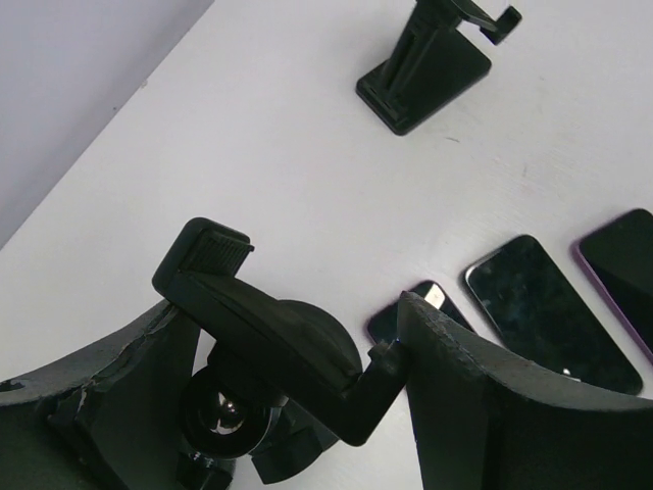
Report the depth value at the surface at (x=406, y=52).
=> about 36.2 cm
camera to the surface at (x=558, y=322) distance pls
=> about 35.9 cm
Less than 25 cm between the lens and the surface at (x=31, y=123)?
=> no
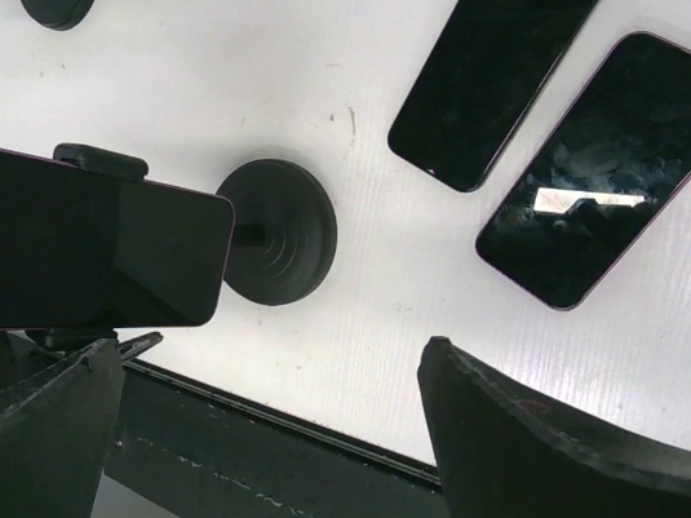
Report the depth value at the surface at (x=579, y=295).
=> about 33.9 cm
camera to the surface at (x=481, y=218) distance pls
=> about 36.5 cm
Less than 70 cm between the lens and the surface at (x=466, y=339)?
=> yes
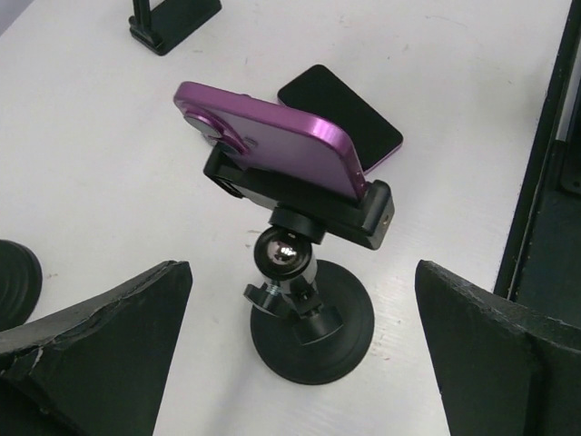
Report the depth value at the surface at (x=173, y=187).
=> about 43.8 cm
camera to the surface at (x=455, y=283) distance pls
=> about 11.2 cm
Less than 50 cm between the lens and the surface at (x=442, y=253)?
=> yes
